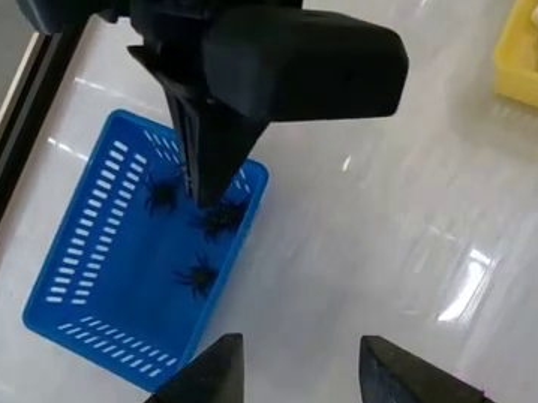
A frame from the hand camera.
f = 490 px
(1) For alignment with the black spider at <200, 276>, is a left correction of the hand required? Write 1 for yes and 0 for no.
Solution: 1
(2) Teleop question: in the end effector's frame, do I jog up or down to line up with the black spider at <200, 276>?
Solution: down
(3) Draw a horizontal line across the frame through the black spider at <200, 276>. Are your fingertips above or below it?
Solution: below
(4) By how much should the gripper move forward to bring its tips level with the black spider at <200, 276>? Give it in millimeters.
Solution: 224 mm
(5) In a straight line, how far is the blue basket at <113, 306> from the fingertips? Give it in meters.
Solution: 0.271 m
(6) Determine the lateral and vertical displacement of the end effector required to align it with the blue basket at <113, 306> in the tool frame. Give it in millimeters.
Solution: left 118 mm, then down 89 mm
